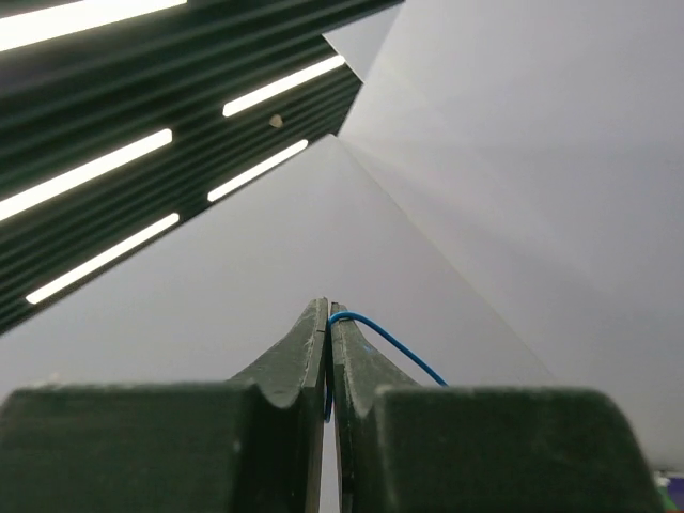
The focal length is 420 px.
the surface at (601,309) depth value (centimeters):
74.3
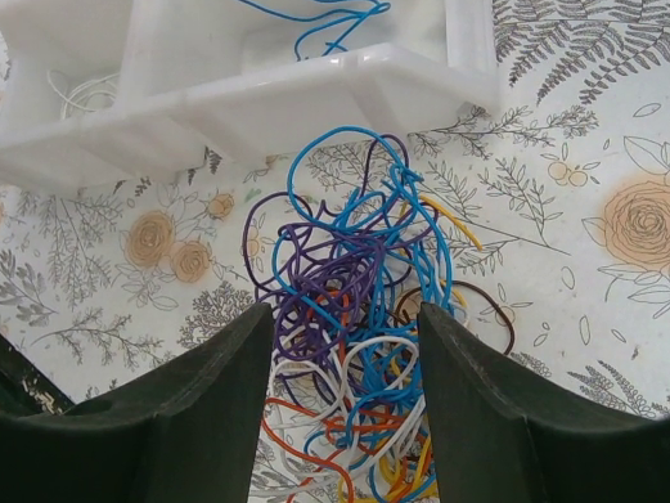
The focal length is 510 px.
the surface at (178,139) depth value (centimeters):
28.8
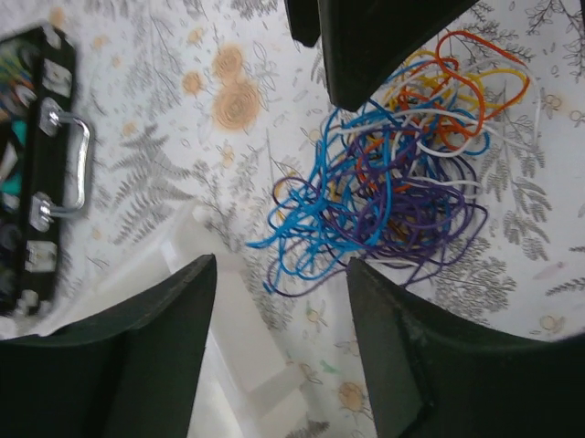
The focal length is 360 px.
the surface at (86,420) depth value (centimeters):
5.8
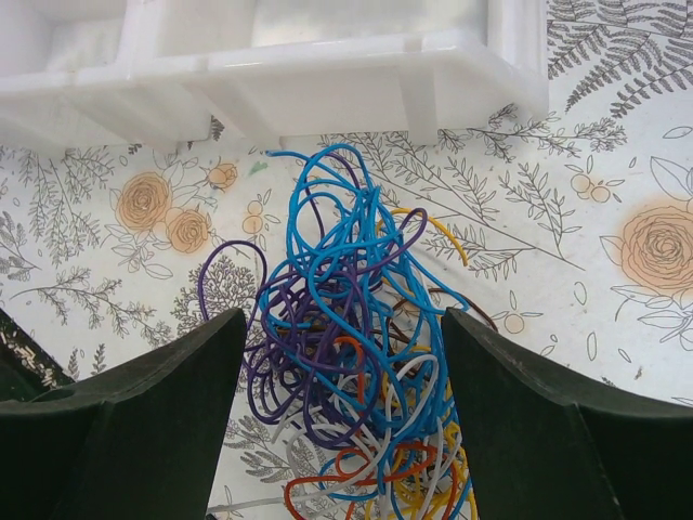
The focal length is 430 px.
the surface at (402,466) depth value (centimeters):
18.5
